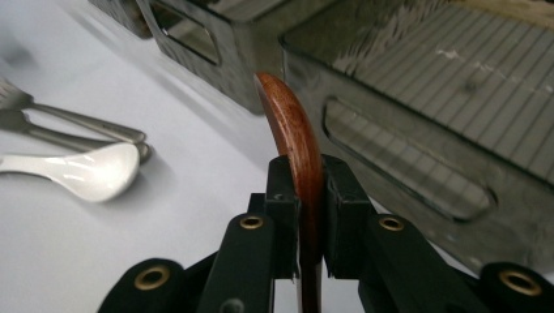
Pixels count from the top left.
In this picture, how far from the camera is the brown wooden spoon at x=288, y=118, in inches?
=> 3.6 in
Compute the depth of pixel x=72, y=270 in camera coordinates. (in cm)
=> 16.3 cm
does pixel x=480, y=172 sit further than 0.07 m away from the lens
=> Yes
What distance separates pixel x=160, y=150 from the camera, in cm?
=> 20.9 cm
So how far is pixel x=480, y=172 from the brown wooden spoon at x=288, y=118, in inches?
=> 2.9 in
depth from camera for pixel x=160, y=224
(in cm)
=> 17.5 cm
